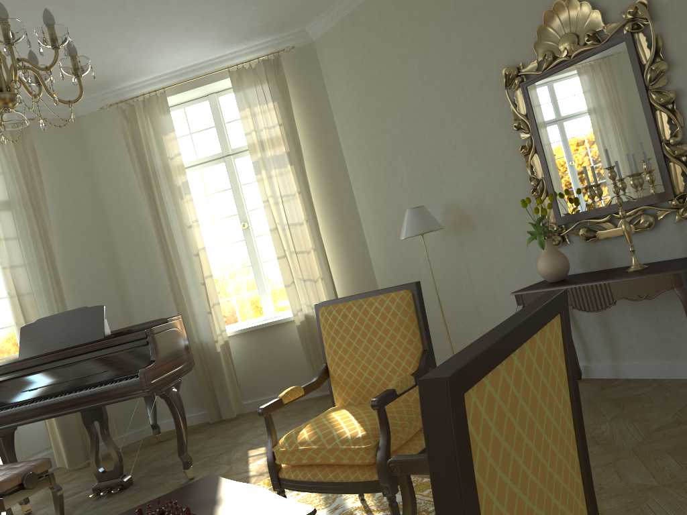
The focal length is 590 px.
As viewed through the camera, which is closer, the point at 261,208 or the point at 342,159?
the point at 342,159

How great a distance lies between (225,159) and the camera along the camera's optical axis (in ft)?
21.2

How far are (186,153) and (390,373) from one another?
4.48 m

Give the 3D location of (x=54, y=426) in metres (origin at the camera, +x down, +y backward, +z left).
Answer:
(1.59, -5.62, 2.73)

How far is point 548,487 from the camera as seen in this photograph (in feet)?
3.75

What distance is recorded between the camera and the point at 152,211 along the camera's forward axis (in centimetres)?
607

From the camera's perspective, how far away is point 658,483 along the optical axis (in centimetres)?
257

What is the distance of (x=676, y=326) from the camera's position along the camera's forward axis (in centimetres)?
377

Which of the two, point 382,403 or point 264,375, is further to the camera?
point 264,375

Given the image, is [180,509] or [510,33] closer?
[180,509]

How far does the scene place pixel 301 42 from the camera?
19.7ft

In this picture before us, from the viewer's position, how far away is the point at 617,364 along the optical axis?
4.12 m

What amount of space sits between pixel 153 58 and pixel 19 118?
11.8ft

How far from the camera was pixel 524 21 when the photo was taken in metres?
4.17

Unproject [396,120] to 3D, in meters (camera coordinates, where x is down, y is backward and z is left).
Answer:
(-1.23, -5.32, -0.48)

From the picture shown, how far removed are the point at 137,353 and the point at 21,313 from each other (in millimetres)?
2000

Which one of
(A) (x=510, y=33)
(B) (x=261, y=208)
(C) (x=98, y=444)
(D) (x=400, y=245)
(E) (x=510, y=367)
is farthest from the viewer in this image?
(B) (x=261, y=208)

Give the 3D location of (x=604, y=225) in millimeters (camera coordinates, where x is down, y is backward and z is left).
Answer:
(-213, -3980, -1748)

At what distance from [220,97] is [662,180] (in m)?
4.54

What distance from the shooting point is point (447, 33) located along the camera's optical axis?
15.4 ft

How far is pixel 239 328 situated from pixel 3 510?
3.17 meters

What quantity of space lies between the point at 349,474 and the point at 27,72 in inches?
87.8

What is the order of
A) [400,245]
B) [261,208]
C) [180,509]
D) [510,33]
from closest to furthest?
[180,509] → [510,33] → [400,245] → [261,208]
